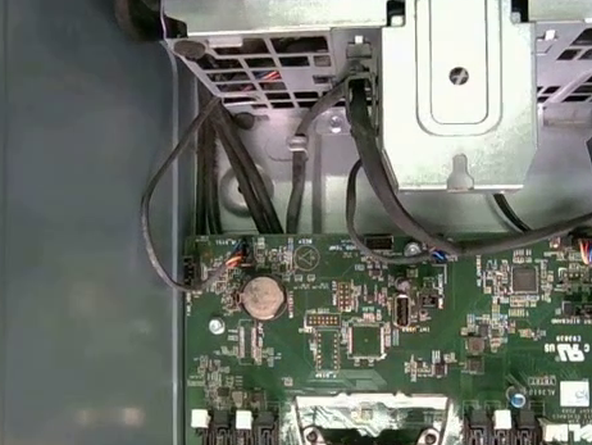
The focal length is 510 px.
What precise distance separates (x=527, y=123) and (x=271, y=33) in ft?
0.289

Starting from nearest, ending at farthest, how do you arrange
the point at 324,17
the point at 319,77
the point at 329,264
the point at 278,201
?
the point at 324,17
the point at 319,77
the point at 329,264
the point at 278,201

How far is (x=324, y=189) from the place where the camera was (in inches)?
10.18

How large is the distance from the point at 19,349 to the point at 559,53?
0.199 meters

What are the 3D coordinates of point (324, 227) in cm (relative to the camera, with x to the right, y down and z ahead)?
(1.5, 0.3, 25.7)

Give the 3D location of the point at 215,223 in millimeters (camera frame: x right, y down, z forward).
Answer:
(-41, 1, 263)

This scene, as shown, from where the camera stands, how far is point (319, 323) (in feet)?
0.785

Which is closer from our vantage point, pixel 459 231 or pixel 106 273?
pixel 106 273

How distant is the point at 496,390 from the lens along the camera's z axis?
225 mm

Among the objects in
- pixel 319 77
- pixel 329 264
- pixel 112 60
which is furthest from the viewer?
pixel 329 264

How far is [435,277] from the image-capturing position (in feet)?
0.766

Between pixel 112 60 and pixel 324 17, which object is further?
pixel 112 60

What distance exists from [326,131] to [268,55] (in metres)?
0.074

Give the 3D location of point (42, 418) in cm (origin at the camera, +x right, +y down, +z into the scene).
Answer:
(-7.2, 5.6, 14.5)

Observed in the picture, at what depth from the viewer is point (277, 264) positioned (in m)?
0.245

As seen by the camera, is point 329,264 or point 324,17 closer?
point 324,17

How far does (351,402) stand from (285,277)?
67 mm

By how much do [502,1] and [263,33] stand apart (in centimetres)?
7.7

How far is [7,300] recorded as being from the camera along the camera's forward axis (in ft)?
0.438

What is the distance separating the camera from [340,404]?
0.769 ft

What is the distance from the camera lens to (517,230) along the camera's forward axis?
243 millimetres

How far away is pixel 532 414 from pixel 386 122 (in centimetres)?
14.2

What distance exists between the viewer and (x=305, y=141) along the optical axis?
259 mm
